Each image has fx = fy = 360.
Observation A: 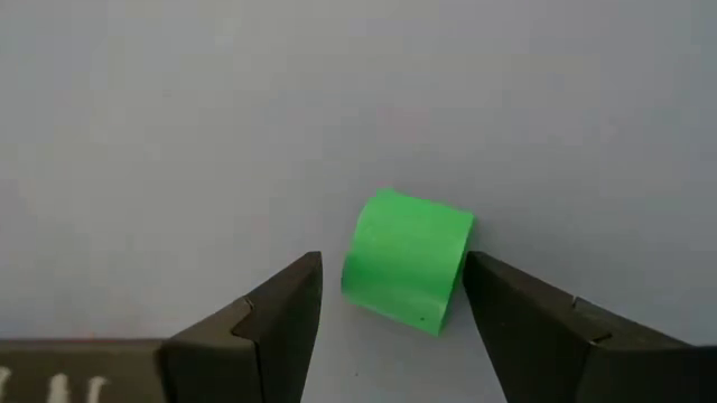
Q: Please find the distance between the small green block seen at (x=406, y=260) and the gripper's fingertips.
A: About 1.3 centimeters straight-line.
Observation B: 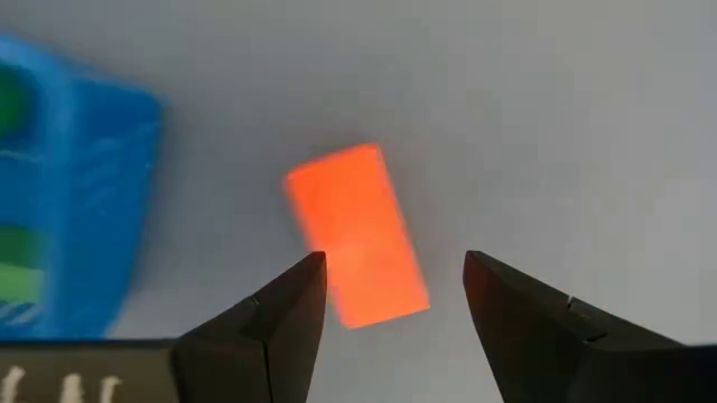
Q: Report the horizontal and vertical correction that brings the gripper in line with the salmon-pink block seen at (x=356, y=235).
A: 1.1 centimeters to the left and 0.7 centimeters up.
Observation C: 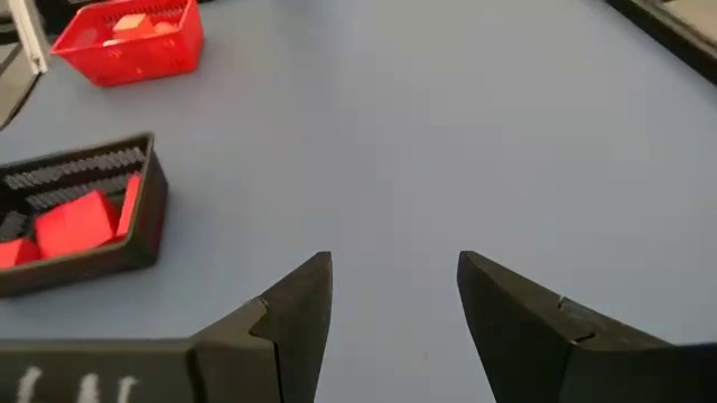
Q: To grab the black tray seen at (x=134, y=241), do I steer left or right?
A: The answer is left.
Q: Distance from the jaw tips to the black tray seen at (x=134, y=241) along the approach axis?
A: Roughly 13.1 centimeters ahead of the tips.
